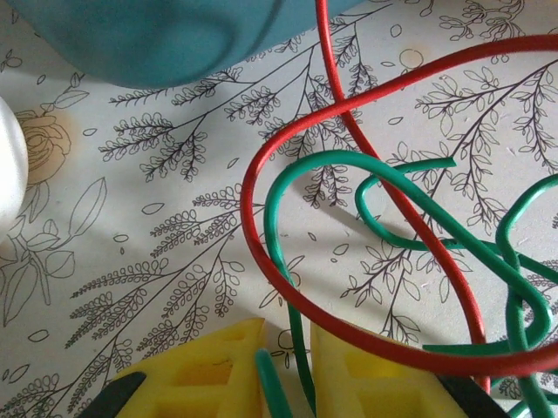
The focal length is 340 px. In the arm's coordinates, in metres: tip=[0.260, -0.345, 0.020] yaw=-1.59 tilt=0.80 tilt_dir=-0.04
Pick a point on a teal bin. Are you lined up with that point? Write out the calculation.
Teal bin: pixel (138, 43)
Spot straight below the gripper: (288, 333)
Gap right in the picture ≈ -0.039 m
Gap up in the picture ≈ 0.073 m
Picture right, in the arm's axes = (cos(yaw), sin(yaw)) = (cos(-1.59), sin(-1.59)) = (-0.019, -1.000)
Picture up, in the arm's axes = (-sin(yaw), cos(yaw)) = (1.000, -0.019)
Move = gap right × picture right + gap up × picture up = -0.039 × (-0.019, -1.000) + 0.073 × (1.000, -0.019) = (0.074, 0.038) m
Target = tip + move = (0.260, -0.345) + (0.074, 0.038) = (0.334, -0.307) m
Length of the move = √(0.074² + 0.038²) = 0.083 m
Lined up (within 0.02 m)? 0.083 ≥ 0.02, so no
